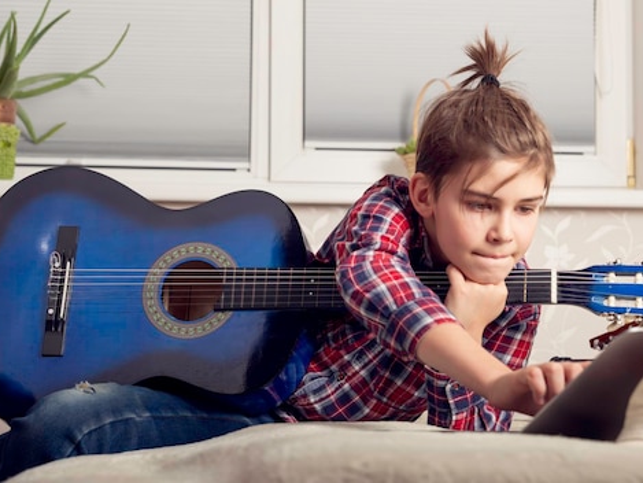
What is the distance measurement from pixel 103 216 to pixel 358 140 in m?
0.84

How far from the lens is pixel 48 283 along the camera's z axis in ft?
4.91

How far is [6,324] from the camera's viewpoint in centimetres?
147

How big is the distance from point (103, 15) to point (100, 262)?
91cm

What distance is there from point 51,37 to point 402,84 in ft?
2.62

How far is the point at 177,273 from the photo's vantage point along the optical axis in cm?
151

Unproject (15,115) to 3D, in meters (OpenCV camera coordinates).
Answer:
(-0.65, -0.27, 2.11)

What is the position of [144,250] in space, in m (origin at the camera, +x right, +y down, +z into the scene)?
(-0.27, 0.01, 1.52)

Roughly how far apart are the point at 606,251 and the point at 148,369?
3.72 ft

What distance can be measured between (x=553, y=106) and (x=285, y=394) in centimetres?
118

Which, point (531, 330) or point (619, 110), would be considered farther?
point (619, 110)

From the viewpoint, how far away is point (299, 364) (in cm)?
143

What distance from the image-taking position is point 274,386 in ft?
4.64

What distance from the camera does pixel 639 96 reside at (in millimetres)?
2269

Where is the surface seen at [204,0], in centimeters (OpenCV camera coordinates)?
(-26, -55, 223)

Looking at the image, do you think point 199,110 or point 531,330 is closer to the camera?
point 531,330

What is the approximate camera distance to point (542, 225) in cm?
211

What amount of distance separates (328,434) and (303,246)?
0.97 m

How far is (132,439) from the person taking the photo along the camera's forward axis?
125cm

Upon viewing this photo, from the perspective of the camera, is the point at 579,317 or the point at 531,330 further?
the point at 579,317

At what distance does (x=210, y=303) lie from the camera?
151cm
